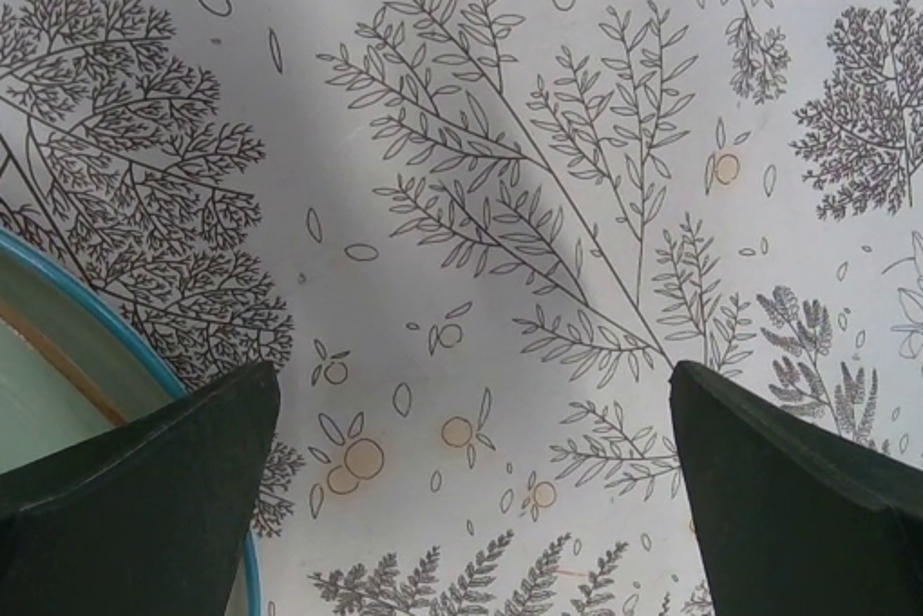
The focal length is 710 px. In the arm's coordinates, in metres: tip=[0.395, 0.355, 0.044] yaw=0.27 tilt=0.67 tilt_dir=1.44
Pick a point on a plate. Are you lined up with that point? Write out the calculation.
Plate: pixel (80, 352)
Going straight down, the gripper lands at: (440, 340)
Offset right in the image: about -0.078 m
Offset up in the image: about 0.007 m
Image right, in the arm's axes = (cos(yaw), sin(yaw)) = (cos(0.27), sin(0.27)) = (0.964, 0.267)
Image up, in the arm's axes = (-sin(yaw), cos(yaw)) = (-0.267, 0.964)
Move = offset right * image right + offset up * image up = -0.078 * (0.964, 0.267) + 0.007 * (-0.267, 0.964) = (-0.077, -0.014) m
Target = tip + move = (0.395, 0.355) + (-0.077, -0.014) = (0.318, 0.341) m
Distance to move = sqrt((-0.077)^2 + (-0.014)^2) = 0.078 m
Lined up (within 0.02 m)? 0.078 >= 0.02, so no
